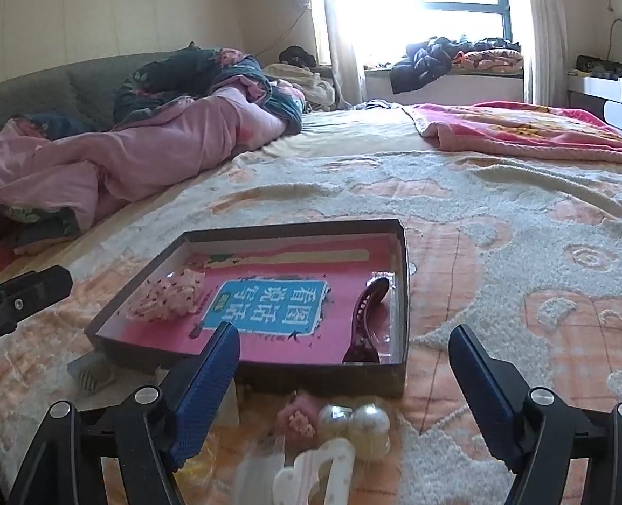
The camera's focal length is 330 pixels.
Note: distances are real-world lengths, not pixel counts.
Q1. distance between the spot at pixel column 606, row 166 and the spot at pixel column 548, row 37?
A1. 224 cm

Q2. In three-dimensional space, how far apart are the spot at pixel column 351, row 86 and the spot at pixel column 423, row 4?
A2. 131 cm

Q3. Please determine how far apart the spot at pixel column 416, row 484 and the spot at pixel column 481, row 359 are.
A3. 12 cm

Q4. What depth does the camera see the spot at pixel column 548, row 37 at?
A4. 171 cm

Q5. Of the two, the spot at pixel column 351, row 86 and the spot at pixel column 481, row 359, which is closest to the camera?
A5. the spot at pixel column 481, row 359

